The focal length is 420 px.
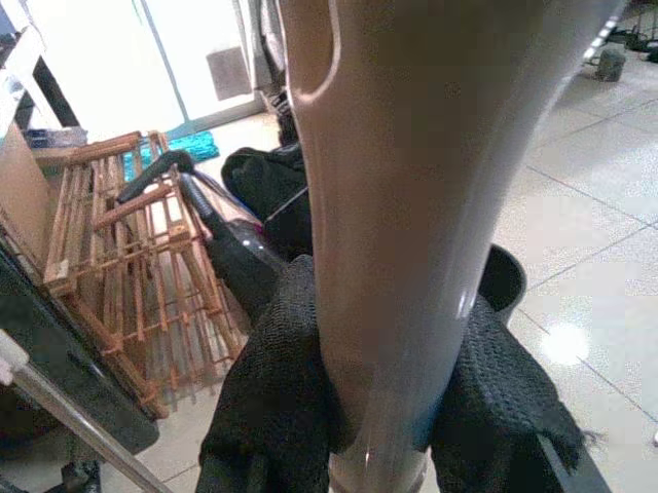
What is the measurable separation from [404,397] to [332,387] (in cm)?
1.1

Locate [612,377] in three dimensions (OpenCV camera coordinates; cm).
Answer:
(58.9, 26.7, 86.4)

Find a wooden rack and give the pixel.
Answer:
[123,267]

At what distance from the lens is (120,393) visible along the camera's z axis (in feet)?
2.66

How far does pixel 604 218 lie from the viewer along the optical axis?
1.21 meters

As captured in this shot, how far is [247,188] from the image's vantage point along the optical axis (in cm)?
103.4

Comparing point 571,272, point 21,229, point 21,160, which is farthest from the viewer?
point 571,272

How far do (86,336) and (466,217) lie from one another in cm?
85.1

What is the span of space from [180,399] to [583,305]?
3.229 feet

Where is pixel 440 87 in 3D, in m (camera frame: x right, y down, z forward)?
(0.012, -0.019, 0.047)

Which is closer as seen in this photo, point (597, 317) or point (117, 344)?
point (117, 344)

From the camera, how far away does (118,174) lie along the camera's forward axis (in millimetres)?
952

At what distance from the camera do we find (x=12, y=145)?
33.64 inches

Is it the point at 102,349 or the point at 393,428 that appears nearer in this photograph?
the point at 393,428

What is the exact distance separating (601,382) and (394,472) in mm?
989

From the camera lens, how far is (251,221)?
1030 millimetres

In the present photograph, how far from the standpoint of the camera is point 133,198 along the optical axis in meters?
0.83

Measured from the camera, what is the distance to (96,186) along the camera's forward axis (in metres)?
0.90

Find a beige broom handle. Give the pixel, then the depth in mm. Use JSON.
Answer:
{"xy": [410, 204], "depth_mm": 54}
